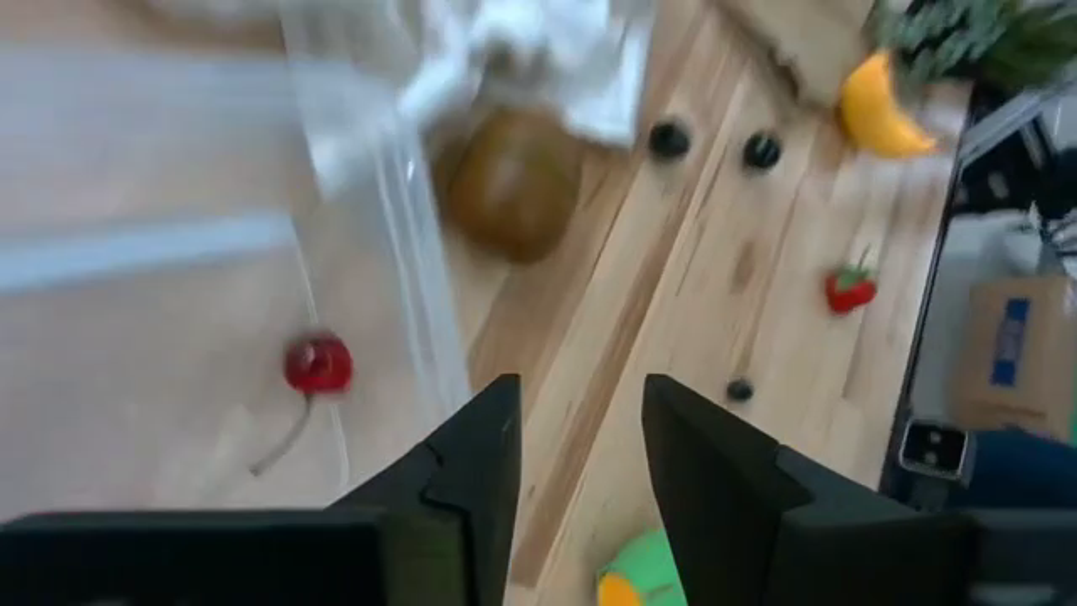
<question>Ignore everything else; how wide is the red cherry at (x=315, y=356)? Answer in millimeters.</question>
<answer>24 millimeters</answer>
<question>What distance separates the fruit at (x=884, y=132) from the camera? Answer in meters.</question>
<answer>Approximately 0.426 meters.</answer>
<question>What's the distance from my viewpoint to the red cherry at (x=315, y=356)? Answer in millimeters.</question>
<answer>Maybe 202 millimeters.</answer>
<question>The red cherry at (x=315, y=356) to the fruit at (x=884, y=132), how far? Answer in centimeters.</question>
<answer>Around 44.7 centimeters.</answer>
